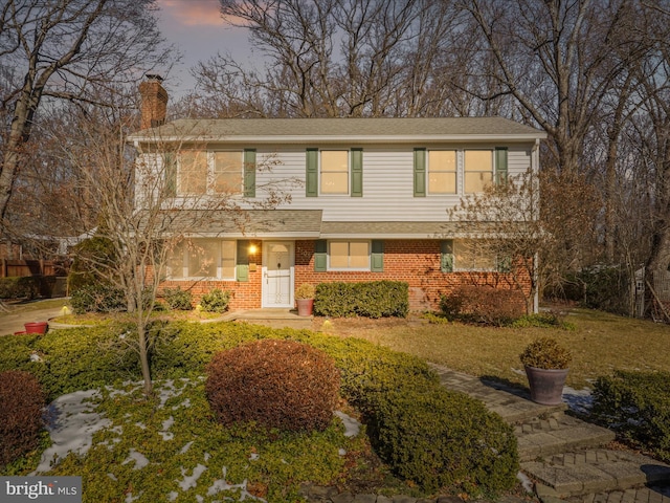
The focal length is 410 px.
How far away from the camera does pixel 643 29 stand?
1670cm

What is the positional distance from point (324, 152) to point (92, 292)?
844 centimetres

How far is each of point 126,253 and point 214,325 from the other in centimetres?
266

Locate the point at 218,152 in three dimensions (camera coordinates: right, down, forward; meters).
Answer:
(-4.11, -3.48, 14.42)

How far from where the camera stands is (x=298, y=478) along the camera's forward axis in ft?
13.0

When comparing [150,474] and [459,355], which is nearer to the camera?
[150,474]

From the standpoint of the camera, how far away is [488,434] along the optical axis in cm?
399

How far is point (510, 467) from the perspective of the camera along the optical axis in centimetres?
390

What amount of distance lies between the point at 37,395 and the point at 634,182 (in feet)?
67.5

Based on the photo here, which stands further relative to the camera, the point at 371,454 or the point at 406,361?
the point at 406,361

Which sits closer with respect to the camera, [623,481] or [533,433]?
[623,481]

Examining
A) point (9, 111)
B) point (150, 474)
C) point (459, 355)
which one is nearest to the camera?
point (150, 474)

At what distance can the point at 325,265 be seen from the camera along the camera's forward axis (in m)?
14.0

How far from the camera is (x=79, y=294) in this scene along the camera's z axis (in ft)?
37.4

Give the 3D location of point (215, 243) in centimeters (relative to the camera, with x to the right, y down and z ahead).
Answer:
(-410, -27, 1403)

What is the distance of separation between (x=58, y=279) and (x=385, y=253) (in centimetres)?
1736

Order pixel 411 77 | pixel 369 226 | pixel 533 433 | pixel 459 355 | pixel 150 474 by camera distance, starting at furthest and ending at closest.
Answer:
pixel 411 77
pixel 369 226
pixel 459 355
pixel 533 433
pixel 150 474

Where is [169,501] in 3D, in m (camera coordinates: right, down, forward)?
(-1.44, 2.17, 3.56)

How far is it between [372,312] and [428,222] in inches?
150

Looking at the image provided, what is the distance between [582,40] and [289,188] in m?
17.6

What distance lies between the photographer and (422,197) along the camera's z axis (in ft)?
46.9

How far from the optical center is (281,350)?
527 centimetres

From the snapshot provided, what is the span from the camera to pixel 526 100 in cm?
2027
